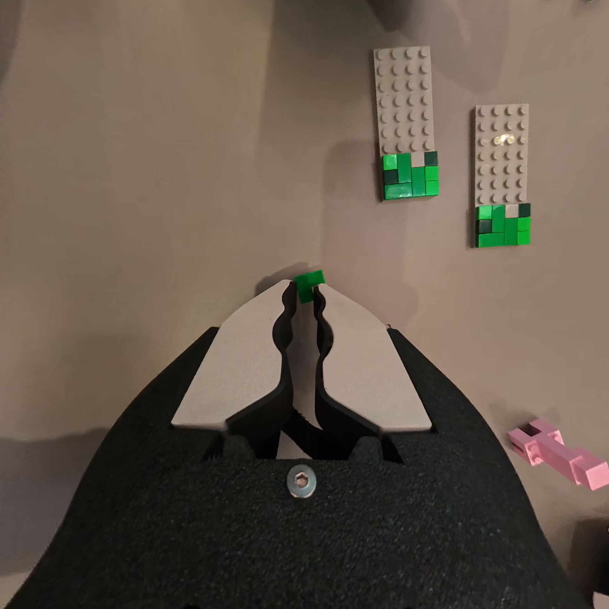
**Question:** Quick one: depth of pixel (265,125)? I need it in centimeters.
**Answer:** 14.5 centimeters

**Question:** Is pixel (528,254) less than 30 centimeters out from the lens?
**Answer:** Yep

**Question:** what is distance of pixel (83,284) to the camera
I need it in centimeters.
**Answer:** 14.8 centimeters

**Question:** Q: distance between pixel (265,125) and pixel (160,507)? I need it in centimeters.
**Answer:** 17.0 centimeters

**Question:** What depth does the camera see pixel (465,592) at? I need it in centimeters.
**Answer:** 3.8 centimeters

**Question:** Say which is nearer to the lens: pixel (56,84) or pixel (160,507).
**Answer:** Pixel (160,507)

